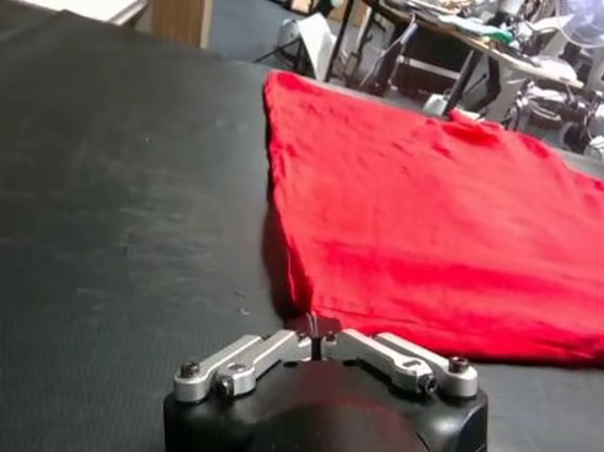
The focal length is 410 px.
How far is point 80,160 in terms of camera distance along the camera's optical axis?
29.3cm

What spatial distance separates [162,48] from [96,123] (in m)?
0.237

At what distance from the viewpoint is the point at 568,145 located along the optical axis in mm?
1971

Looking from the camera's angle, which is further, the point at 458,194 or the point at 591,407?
the point at 458,194

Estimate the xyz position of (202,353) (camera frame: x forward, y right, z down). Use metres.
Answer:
(0.199, -0.050, 0.063)

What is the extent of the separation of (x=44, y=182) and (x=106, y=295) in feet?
0.356

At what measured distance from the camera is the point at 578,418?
244 millimetres

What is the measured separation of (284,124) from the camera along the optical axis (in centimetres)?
43.8

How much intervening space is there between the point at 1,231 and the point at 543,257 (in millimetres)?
421

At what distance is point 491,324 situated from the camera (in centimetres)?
27.2

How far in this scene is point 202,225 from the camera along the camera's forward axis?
0.276 m

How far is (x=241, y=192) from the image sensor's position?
0.321 m

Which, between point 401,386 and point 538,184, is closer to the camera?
point 401,386

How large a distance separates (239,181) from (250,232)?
6.6cm

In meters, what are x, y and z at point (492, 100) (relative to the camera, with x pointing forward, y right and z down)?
(2.823, 1.326, -0.878)

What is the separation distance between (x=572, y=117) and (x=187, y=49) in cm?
154.7

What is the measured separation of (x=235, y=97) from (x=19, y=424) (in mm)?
391

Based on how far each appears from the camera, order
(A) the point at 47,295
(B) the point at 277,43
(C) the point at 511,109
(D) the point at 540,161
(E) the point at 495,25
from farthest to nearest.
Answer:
(B) the point at 277,43
(E) the point at 495,25
(C) the point at 511,109
(D) the point at 540,161
(A) the point at 47,295

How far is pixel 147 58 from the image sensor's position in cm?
48.5

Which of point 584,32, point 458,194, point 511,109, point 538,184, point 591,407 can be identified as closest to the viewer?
point 591,407

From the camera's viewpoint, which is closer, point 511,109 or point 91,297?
point 91,297

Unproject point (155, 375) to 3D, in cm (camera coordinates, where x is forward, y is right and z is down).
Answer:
(18.3, -6.7, 6.8)

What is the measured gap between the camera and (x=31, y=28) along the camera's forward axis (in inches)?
17.97
